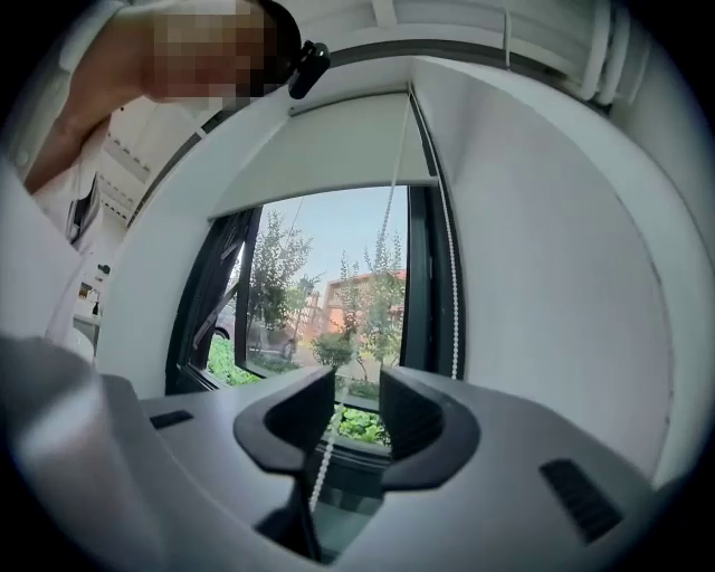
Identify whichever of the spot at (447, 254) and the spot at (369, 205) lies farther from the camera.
spot at (369, 205)
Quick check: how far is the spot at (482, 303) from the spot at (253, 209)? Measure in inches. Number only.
33.1
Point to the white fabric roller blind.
(336, 151)
